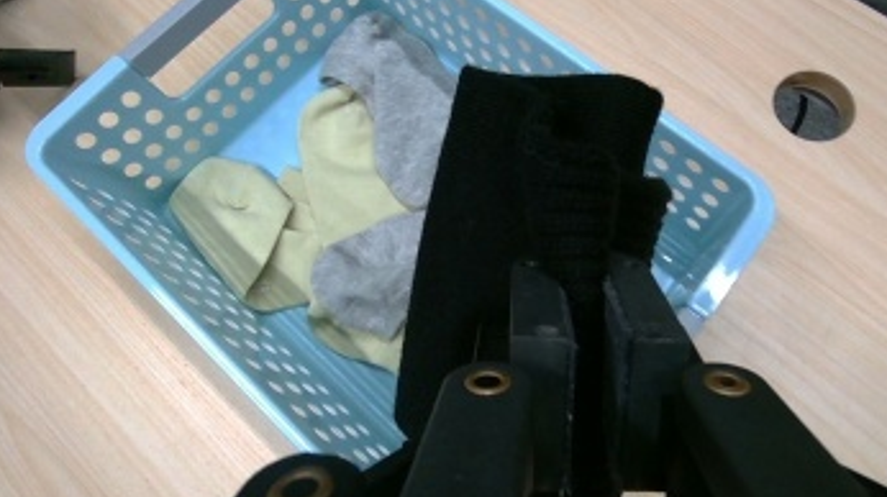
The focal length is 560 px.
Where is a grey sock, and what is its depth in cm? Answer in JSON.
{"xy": [362, 267], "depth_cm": 29.7}
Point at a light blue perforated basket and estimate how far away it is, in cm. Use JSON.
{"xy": [121, 139], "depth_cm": 29.2}
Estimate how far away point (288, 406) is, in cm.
23.3
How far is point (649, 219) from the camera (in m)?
0.113
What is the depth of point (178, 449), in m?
0.302
